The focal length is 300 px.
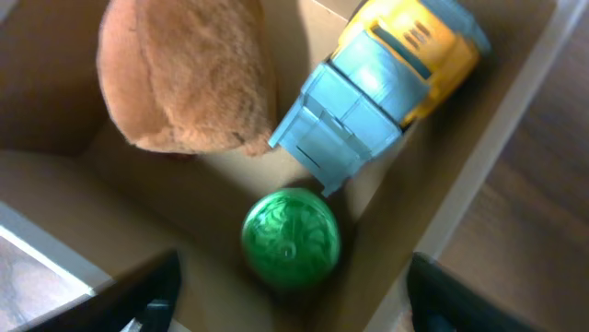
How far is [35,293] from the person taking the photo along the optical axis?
7.72 inches

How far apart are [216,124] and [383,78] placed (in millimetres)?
71

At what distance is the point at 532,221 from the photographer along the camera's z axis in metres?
0.201

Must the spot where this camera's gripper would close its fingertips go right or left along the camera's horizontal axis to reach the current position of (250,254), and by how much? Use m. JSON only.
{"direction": "left", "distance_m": 0.021}

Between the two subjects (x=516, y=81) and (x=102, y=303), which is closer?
(x=102, y=303)

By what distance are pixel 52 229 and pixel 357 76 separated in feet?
0.437

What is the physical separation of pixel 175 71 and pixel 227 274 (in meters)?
0.122

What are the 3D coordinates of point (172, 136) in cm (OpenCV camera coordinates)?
(-5.2, -1.2, 13.0)

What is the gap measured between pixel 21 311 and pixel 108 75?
0.181m

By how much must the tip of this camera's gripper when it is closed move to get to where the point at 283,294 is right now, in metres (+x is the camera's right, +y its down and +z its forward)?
(-0.005, 0.049, 0.098)

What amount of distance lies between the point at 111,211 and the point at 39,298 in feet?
0.332

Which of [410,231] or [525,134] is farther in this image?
[525,134]

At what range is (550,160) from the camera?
0.203 meters

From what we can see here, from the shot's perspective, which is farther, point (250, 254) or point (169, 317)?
point (250, 254)

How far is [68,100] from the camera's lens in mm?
161

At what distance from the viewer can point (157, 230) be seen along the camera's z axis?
0.576 ft

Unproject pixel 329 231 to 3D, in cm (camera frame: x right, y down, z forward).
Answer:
(1.9, 3.4, 15.3)

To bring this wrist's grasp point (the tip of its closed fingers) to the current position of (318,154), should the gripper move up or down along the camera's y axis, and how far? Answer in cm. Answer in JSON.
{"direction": "up", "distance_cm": 4.0}

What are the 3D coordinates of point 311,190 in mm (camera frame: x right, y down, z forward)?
(13, 17, 198)

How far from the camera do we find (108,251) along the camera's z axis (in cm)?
12.4

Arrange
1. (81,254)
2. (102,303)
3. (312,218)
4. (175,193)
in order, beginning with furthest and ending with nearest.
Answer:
(175,193) > (312,218) > (81,254) > (102,303)

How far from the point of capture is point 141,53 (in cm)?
12.5

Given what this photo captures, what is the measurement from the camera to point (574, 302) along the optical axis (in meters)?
0.197

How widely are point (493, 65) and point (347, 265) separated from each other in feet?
0.396

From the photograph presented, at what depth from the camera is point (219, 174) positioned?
0.653 ft

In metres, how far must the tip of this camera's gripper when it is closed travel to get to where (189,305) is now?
0.057

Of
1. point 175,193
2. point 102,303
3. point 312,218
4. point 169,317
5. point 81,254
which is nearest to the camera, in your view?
point 102,303
